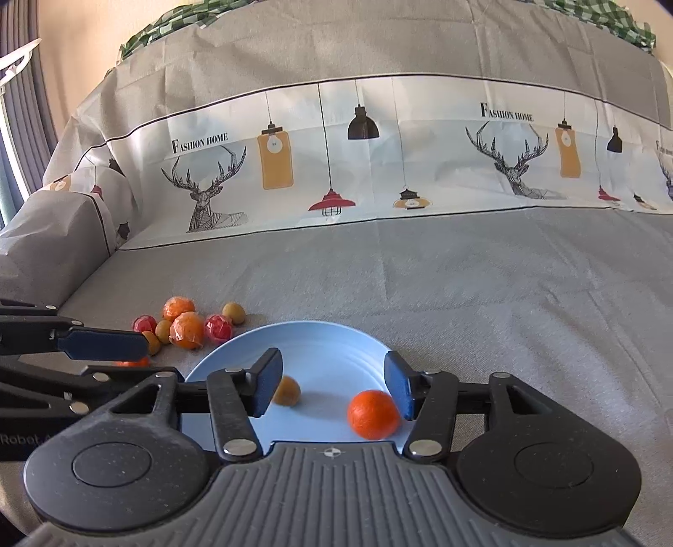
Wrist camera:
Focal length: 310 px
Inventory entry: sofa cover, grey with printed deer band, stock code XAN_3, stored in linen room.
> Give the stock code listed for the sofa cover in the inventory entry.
XAN_3
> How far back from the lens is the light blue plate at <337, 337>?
I'd say 11.1 inches.
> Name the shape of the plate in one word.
Round
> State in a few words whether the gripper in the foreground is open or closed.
It is open.
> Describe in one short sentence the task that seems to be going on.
A robot gripper seems to be moving small fruits to or from a plate.
